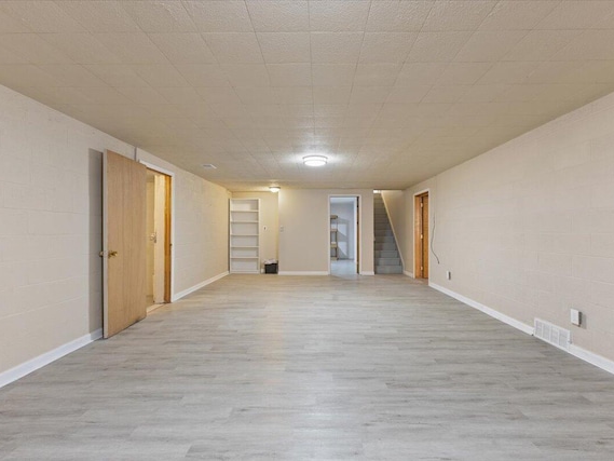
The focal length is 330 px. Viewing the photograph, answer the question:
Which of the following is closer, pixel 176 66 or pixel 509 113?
pixel 176 66

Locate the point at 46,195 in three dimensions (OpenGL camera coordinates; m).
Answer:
(-2.38, 0.32, -3.08)

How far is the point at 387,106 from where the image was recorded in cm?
298

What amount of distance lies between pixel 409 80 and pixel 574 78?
1227 mm

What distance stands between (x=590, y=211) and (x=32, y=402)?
15.6ft

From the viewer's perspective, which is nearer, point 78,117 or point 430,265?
point 78,117

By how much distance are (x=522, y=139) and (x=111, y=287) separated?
5.09m

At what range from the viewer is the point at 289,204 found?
9.05 m

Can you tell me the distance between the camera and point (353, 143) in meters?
4.22

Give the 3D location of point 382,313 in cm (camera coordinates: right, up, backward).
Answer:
(110, -120, -476)

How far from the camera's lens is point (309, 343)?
3.51m

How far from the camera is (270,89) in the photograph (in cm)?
264

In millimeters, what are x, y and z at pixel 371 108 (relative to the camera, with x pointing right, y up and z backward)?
(600, 1126, -3035)

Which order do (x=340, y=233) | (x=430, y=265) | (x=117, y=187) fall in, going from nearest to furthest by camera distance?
1. (x=117, y=187)
2. (x=430, y=265)
3. (x=340, y=233)

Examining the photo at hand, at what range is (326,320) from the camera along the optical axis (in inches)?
174

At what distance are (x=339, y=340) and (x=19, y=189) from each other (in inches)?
128

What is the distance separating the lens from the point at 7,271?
2676 mm

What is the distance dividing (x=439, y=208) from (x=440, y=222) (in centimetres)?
29

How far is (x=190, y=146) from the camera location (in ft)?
14.6

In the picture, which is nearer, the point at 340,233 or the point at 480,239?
the point at 480,239

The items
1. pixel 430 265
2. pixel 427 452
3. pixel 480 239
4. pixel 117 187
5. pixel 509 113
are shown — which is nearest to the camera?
pixel 427 452

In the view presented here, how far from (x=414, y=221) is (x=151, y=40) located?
722 centimetres

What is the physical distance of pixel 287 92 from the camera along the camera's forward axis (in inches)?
106
